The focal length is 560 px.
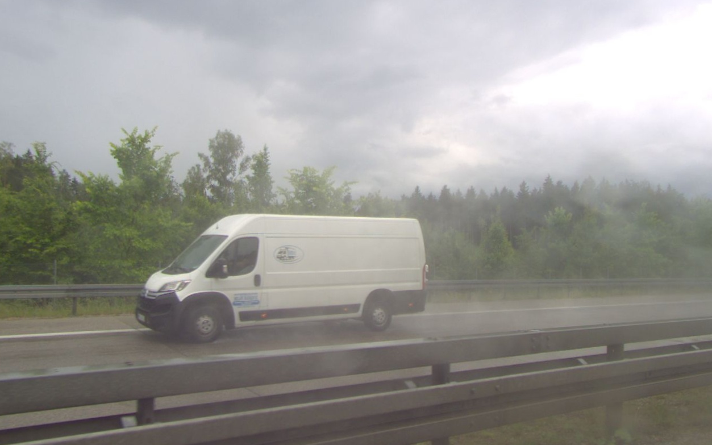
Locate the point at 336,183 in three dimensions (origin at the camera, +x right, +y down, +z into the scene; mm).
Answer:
(-801, -1444, 21676)

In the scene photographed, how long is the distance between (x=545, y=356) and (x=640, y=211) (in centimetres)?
3343

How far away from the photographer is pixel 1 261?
15781mm

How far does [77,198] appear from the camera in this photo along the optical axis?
53.4 feet

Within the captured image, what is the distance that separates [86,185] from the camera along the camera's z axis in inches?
661

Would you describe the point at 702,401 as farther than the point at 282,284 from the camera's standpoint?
No

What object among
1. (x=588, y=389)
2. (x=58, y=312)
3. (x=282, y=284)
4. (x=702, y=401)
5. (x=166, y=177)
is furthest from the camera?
(x=166, y=177)

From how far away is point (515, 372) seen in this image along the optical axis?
14.1 feet

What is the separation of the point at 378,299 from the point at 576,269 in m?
23.0

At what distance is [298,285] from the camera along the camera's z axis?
1126 centimetres

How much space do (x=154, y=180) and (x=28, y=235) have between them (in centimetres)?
413

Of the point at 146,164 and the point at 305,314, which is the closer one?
the point at 305,314

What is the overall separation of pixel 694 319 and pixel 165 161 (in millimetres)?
15612

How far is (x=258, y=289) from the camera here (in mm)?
11154

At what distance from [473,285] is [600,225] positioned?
67.6 ft

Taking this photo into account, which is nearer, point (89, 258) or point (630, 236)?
point (89, 258)

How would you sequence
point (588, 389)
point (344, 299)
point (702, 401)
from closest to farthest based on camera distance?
point (588, 389)
point (702, 401)
point (344, 299)

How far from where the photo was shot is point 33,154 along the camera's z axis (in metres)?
16.6

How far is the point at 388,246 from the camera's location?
12.6 metres

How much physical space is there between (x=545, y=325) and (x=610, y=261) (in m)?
31.8

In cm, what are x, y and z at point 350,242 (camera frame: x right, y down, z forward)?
(-13, 42, 1207)

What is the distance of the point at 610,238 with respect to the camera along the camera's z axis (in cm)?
3368

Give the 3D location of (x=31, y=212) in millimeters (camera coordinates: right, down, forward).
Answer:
(-9863, -293, 16283)
